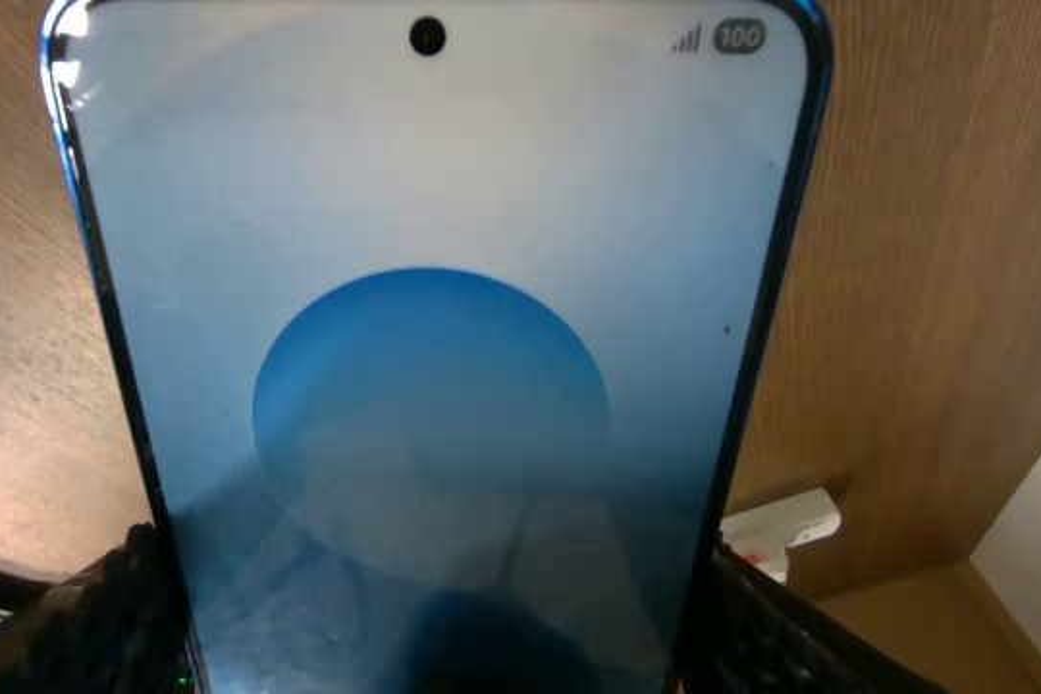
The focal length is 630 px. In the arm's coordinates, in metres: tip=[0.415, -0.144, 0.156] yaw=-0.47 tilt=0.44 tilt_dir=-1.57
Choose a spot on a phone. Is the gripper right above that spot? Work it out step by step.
Phone: pixel (438, 203)
Where the gripper would land: (440, 569)
Gap right in the picture ≈ 0.003 m
Gap up in the picture ≈ 0.053 m
Picture right, in the arm's axes = (cos(yaw), sin(yaw)) = (cos(-0.47), sin(-0.47)) = (0.892, -0.453)
Picture up, in the arm's axes = (-sin(yaw), cos(yaw)) = (0.453, 0.892)
Move = gap right · picture right + gap up · picture up = 0.003 · (0.892, -0.453) + 0.053 · (0.453, 0.892) = (0.027, 0.046) m
Goal = tip + move = (0.415, -0.144) + (0.027, 0.046) = (0.442, -0.098) m
Length of the move = √(0.027² + 0.046²) = 0.053 m
Lined up (within 0.02 m)? 0.053 ≥ 0.02, so no
